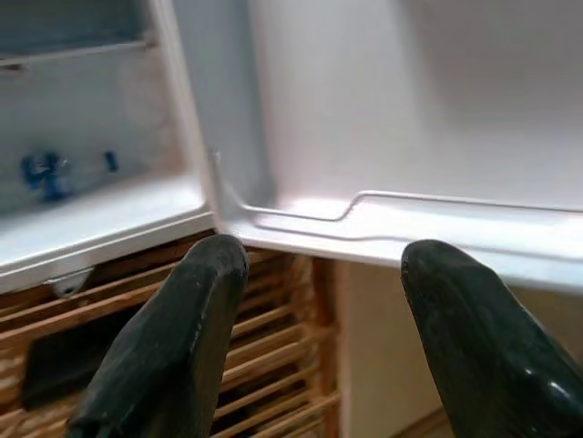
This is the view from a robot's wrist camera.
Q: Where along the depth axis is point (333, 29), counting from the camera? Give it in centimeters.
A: 27.8cm
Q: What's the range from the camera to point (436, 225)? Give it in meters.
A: 0.300m
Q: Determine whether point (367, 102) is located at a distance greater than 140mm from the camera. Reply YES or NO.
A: YES
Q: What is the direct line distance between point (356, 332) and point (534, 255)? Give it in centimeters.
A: 35.3cm
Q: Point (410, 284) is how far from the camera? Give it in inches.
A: 3.7in
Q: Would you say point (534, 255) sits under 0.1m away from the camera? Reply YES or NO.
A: NO
